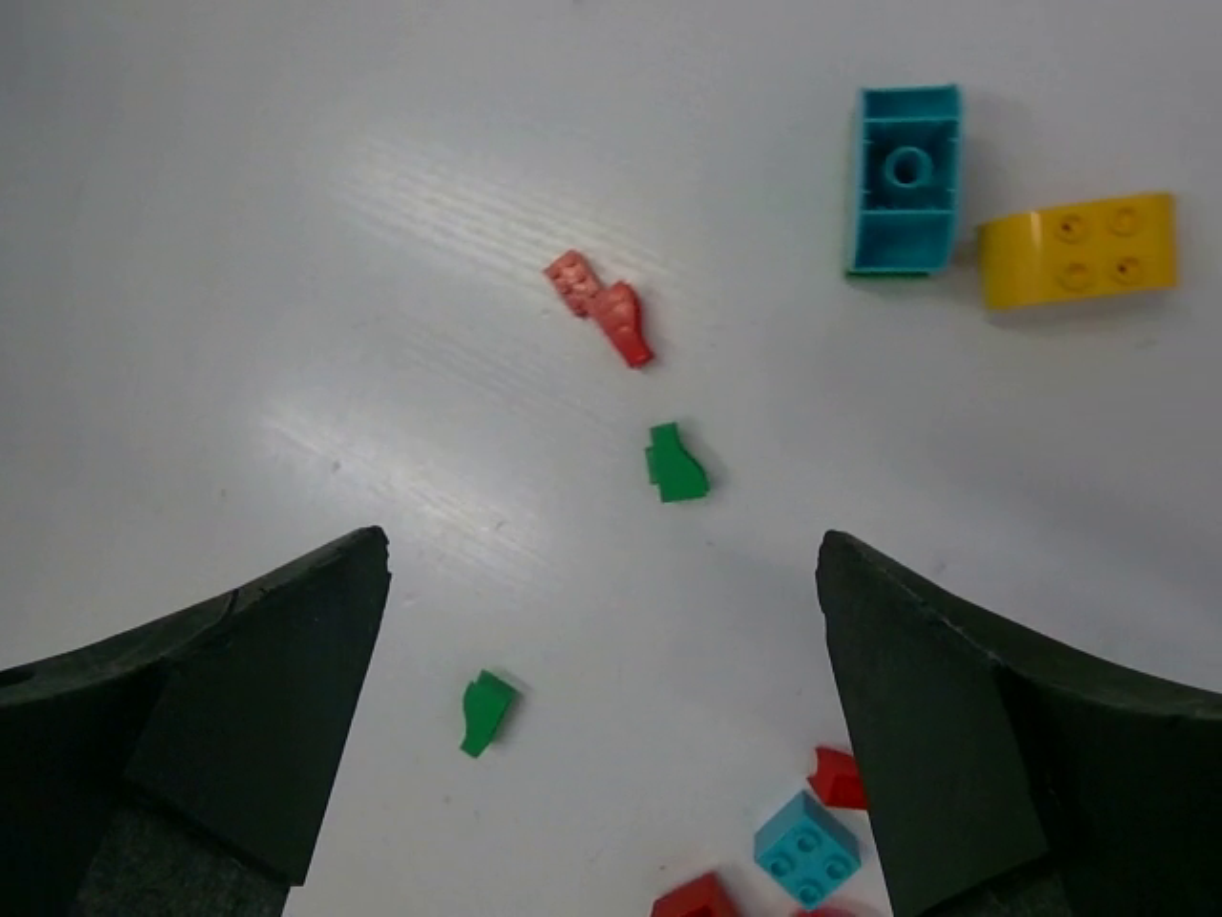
> Quick one: depth of the teal brick at pixel (902, 184)? Reply in plain English.
The teal brick at pixel (902, 184) is at a depth of 25.9 centimeters.
> Let's figure out how wide the yellow brick at pixel (1074, 251) is. Reply in plain English.
The real-world width of the yellow brick at pixel (1074, 251) is close to 3.2 centimeters.
> depth from camera for the yellow brick at pixel (1074, 251)
Reply in plain English.
The distance from the camera to the yellow brick at pixel (1074, 251) is 25.1 centimeters.
> how far is the teal brick at pixel (902, 184) from the yellow brick at pixel (1074, 251) in real life
Reply in plain English.
The straight-line distance between the yellow brick at pixel (1074, 251) and the teal brick at pixel (902, 184) is 6.1 centimeters.
